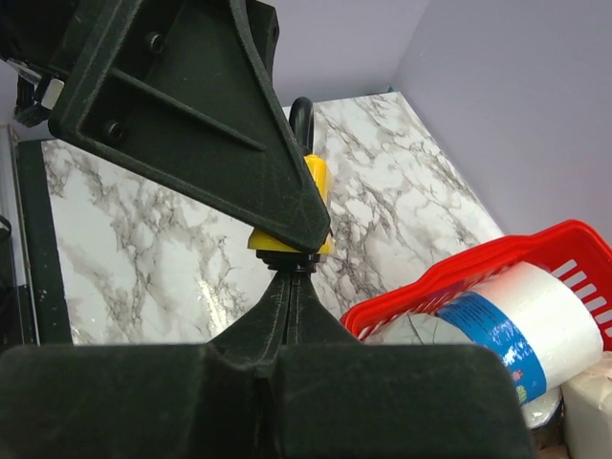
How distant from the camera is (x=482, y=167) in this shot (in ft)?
2.342

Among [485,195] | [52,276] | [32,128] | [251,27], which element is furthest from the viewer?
[485,195]

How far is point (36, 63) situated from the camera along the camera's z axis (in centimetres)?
13.7

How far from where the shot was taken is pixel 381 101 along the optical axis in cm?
81.9

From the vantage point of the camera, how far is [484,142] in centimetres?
69.5

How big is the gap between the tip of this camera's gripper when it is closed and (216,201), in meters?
0.048

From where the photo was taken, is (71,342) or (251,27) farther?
(71,342)

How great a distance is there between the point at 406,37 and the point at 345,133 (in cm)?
24.9

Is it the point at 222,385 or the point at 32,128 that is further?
the point at 32,128

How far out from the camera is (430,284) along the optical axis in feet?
1.049

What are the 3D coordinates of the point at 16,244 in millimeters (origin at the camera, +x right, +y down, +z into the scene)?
(-392, 17, 498)

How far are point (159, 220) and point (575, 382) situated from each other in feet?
1.780

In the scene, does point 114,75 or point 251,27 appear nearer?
point 114,75

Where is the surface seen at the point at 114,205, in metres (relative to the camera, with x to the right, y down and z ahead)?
(-0.290, -0.039, 0.557)

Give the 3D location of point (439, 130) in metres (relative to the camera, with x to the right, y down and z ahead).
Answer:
(0.275, -0.212, 0.787)

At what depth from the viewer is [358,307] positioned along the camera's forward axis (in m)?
0.293

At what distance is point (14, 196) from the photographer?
1.743 feet

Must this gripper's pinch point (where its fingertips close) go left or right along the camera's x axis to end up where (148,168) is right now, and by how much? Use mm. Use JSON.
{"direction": "left", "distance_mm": 42}

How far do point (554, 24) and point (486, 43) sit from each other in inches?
4.57

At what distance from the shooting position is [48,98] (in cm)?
11.1

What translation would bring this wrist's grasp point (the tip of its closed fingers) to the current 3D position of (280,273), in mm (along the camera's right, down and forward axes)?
(-4, -4, -10)

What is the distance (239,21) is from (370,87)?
31.93 inches

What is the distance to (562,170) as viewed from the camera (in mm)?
579

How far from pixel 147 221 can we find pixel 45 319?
7.09 inches

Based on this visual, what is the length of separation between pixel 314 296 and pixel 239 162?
0.160 ft

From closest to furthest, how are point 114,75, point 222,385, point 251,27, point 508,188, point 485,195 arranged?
point 222,385, point 114,75, point 251,27, point 508,188, point 485,195

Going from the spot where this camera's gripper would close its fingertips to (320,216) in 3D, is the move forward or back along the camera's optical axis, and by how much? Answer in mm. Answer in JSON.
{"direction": "back", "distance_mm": 28}
